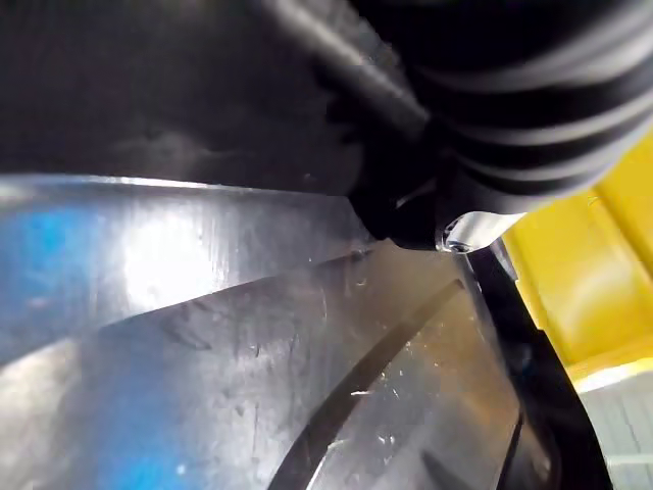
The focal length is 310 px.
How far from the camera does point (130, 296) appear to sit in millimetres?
66

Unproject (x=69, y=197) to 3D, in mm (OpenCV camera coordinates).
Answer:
(-55, -12, 64)

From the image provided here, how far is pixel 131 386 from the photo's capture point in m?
0.060

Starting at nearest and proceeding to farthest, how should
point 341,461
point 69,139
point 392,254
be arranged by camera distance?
point 69,139, point 341,461, point 392,254

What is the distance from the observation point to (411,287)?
0.451 ft

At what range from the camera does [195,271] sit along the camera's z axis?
0.250 feet

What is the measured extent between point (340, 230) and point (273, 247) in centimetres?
2.8

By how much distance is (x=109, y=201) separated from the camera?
0.225 feet

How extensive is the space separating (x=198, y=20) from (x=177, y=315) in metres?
0.057

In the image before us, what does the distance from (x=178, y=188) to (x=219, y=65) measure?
0.115 feet

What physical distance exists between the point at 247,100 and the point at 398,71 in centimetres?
3.2

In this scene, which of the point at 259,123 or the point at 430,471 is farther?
the point at 430,471

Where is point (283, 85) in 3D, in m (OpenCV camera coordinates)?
(-0.011, -0.034, 0.062)

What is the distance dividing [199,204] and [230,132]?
0.022 metres

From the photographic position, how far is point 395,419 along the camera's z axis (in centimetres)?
10.1

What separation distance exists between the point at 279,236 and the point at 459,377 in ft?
0.329

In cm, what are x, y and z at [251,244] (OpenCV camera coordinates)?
(-2.4, -0.3, 8.8)

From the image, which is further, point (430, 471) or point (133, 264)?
point (430, 471)

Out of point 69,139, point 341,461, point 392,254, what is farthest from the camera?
point 392,254

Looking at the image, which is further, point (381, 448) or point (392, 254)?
point (392, 254)

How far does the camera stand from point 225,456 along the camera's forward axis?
0.219ft

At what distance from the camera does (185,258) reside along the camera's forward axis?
0.247ft

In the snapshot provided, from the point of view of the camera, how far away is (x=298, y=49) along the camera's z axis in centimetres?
5.6
